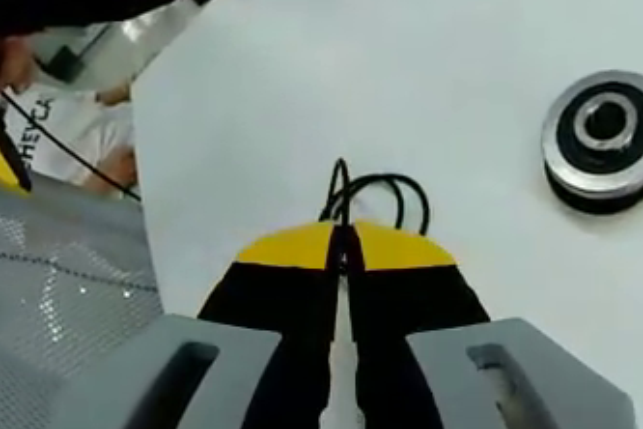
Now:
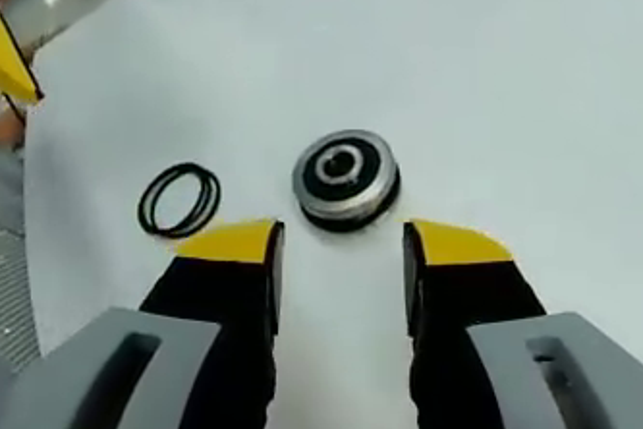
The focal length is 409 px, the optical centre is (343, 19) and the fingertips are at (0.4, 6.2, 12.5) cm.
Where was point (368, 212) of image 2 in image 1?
[640, 184]
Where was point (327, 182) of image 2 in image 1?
[591, 147]
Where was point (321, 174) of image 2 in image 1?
[583, 137]
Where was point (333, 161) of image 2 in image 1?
[594, 118]
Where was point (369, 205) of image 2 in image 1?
out of view
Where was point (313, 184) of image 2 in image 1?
[571, 150]
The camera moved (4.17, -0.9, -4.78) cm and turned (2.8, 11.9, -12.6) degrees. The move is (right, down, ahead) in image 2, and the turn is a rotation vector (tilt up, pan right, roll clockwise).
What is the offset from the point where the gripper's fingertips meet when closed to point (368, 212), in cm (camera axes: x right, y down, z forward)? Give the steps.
Same point in image 1: (640, 184)
Lens distortion: too large to triangulate
Estimated depth: about 14.0 cm
Right of the camera: about 0.9 cm
Down from the camera: about 7.2 cm
From the fingertips = (right, down, depth) - fingertips = (0.9, 7.2, 14.0) - (0.4, 6.2, 12.5) = (0.5, 1.0, 1.5) cm
Between the fingers? maybe
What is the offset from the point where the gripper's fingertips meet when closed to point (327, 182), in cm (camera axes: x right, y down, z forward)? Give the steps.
Same point in image 1: (591, 147)
Lens distortion: too large to triangulate
Estimated depth: about 14.6 cm
Right of the camera: about -0.6 cm
Down from the camera: about 6.2 cm
From the fingertips = (right, down, depth) - fingertips = (-0.6, 6.2, 14.6) - (0.4, 6.2, 12.5) = (-1.0, 0.0, 2.1) cm
Between the fingers? no
